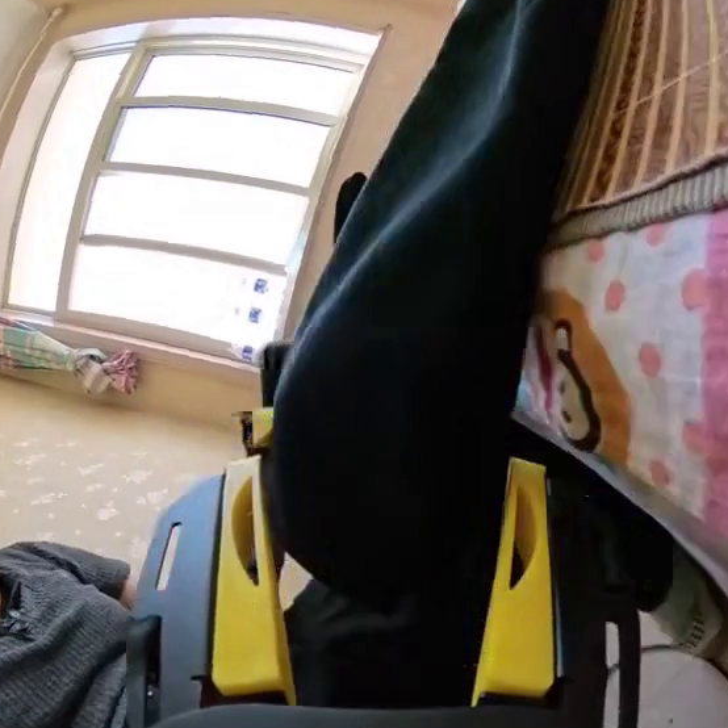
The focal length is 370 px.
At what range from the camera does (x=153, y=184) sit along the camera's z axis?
6.169 ft

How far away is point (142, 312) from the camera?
6.592 ft

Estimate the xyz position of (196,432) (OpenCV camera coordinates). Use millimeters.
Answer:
(-892, 325, 1819)

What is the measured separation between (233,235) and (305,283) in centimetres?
52.0

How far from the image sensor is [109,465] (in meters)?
1.218

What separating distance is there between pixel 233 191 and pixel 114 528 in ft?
5.714

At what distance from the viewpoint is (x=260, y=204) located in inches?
75.56

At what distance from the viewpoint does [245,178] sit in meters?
1.879

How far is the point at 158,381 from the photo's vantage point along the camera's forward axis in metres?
1.924

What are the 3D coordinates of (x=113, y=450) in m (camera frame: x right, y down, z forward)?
(-1.081, 0.301, 1.348)

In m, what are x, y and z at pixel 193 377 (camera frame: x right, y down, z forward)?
(-0.947, 0.038, 1.955)

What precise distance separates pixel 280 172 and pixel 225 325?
87.8cm

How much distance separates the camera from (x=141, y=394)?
1.906 metres

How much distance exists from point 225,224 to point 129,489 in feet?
4.747

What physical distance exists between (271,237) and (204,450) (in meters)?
1.155

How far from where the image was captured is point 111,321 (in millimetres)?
1977

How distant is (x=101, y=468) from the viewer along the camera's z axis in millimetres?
1176

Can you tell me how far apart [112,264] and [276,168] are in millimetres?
1103
